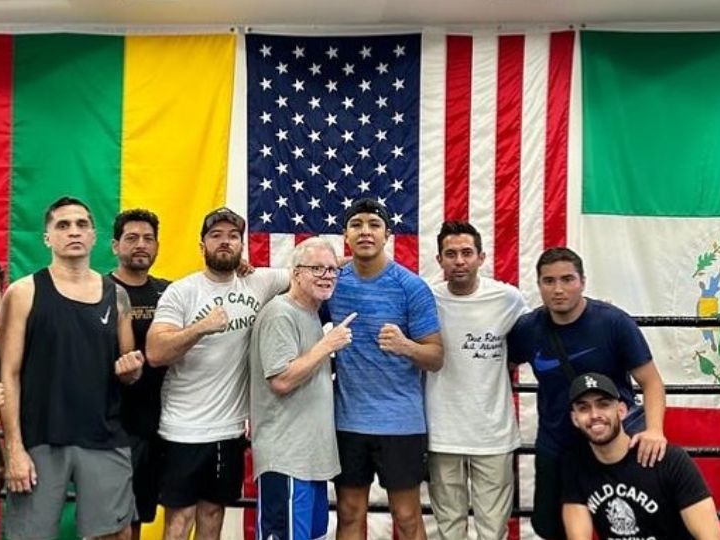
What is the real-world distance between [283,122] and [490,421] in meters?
2.05

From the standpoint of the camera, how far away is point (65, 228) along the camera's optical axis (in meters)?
2.80

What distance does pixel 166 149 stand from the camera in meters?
4.50

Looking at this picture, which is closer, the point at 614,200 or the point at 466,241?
the point at 466,241

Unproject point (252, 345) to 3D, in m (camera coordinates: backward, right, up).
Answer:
(-2.99, -0.37, -0.26)

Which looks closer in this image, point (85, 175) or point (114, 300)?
point (114, 300)

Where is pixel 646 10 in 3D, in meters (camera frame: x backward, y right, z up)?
(-4.38, 1.41, 1.28)

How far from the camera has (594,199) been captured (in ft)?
14.8

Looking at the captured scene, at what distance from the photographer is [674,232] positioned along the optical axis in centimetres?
449

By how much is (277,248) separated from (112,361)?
1.77 metres

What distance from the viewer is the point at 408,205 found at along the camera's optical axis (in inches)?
178

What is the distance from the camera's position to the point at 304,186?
14.8 feet

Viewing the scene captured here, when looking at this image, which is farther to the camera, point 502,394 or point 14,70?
point 14,70

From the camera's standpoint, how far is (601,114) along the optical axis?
178 inches

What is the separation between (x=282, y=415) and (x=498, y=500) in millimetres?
922

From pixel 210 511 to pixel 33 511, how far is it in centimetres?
61

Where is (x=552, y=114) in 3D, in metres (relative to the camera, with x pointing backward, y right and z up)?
(-4.53, 0.99, 0.80)

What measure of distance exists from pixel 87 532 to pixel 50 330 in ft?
2.18

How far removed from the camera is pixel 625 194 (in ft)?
14.8

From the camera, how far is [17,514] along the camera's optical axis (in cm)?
273

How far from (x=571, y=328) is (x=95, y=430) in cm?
163
